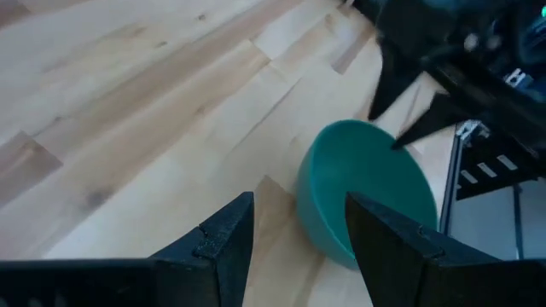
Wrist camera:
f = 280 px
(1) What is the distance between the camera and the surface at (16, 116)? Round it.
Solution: 9 inches.
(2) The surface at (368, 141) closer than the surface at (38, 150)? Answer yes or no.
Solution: No.
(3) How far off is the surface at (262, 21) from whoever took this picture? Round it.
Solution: 16 inches.
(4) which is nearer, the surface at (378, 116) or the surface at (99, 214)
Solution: The surface at (99, 214).
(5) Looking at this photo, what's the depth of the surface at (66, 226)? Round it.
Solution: 8 inches.
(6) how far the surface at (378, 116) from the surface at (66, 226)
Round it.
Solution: 11 inches.
